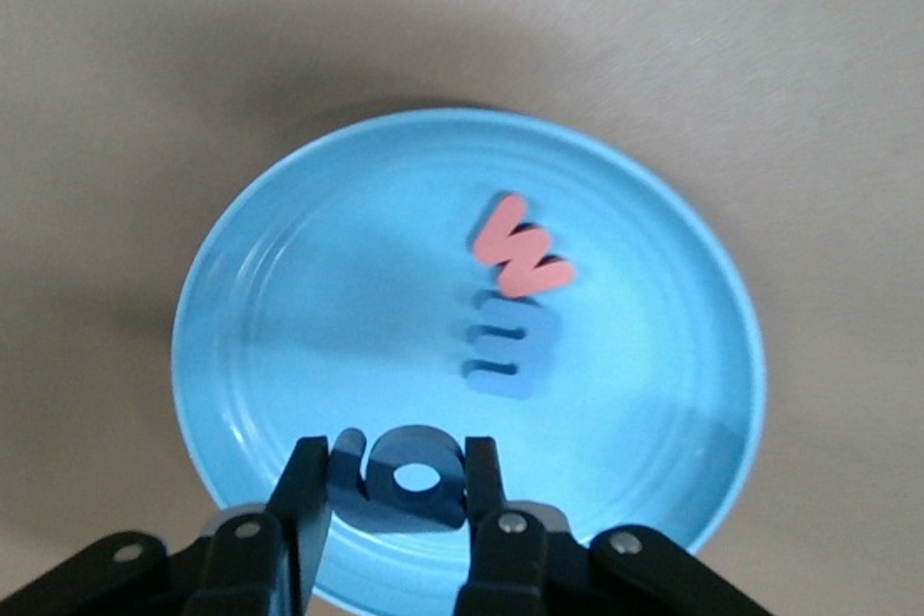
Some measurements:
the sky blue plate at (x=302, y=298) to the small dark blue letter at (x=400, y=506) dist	4 inches
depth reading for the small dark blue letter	6 inches
